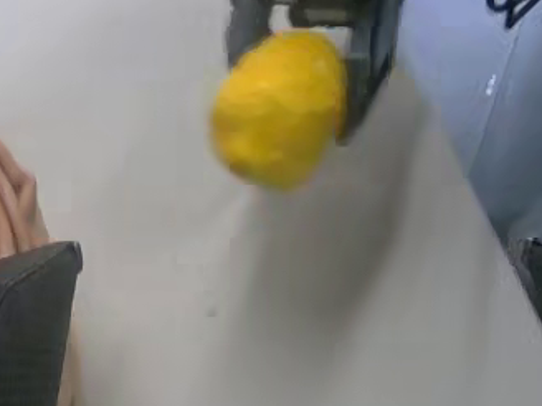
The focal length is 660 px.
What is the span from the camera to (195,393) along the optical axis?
0.801 ft

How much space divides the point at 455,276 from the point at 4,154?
194 mm

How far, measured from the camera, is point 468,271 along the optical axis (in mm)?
295

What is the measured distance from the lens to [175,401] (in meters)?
0.242

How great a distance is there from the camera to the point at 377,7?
0.252 metres

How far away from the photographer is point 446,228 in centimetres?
31.0

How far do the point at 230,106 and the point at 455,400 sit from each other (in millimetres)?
142

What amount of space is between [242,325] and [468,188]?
0.139 metres

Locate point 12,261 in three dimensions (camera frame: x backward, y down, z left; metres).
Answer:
(-0.085, 0.008, 0.035)

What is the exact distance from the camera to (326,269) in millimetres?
287

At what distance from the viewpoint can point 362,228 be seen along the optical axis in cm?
30.5

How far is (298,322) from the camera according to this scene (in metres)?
0.269

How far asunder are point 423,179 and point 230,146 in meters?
0.144

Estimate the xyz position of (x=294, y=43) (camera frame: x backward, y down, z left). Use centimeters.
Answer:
(-23.1, -5.6, -0.8)
